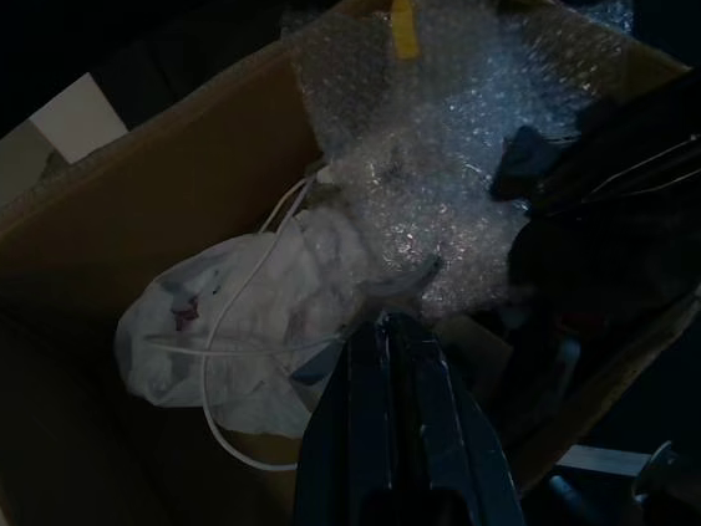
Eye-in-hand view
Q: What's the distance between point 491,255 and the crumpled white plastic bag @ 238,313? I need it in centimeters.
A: 18.2 cm
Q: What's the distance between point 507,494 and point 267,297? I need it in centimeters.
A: 30.4 cm
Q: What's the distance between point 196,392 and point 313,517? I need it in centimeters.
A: 32.1 cm
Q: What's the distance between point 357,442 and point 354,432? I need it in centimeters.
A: 0.2 cm
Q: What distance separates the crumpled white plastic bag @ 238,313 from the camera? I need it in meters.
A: 0.367 m
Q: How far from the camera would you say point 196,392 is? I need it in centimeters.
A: 36.3 cm
